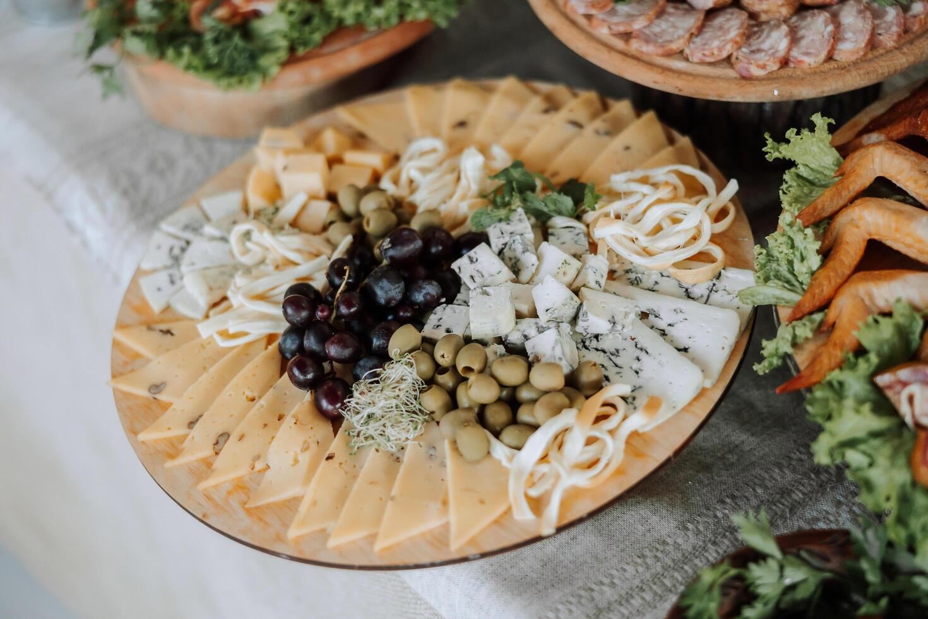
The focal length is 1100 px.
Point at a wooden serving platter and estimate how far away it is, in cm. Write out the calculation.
Position in the image: (422, 546)
Edges: (139, 453), (714, 407)
Size in pixels = √((714 - 139)² + (453 - 407)²) = 577 px
True size ≈ 33.5 cm
Depth = focal length · true size / size in pixels = 1100 · 33.5 / 577 = 63.9 cm
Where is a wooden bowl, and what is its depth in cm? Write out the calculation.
Position in the image: (272, 96)
Edges: (146, 110), (434, 27)
Size in pixels = √((434 - 146)² + (110 - 27)²) = 300 px
True size ≈ 25.5 cm
Depth = focal length · true size / size in pixels = 1100 · 25.5 / 300 = 93.5 cm
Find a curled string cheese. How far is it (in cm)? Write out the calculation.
Position in the image: (571, 452)
Edges: (509, 500), (658, 398)
Size in pixels = √((658 - 509)² + (500 - 398)²) = 181 px
True size ≈ 10.2 cm
Depth = focal length · true size / size in pixels = 1100 · 10.2 / 181 = 62.0 cm
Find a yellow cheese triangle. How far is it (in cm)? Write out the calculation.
Position in the image: (418, 491)
Edges: (396, 543), (437, 424)
Size in pixels = √((437 - 396)² + (543 - 424)²) = 126 px
True size ≈ 7.2 cm
Depth = focal length · true size / size in pixels = 1100 · 7.2 / 126 = 62.9 cm
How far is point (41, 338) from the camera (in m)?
0.997
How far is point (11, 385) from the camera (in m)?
0.985
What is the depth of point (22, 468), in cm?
95.2
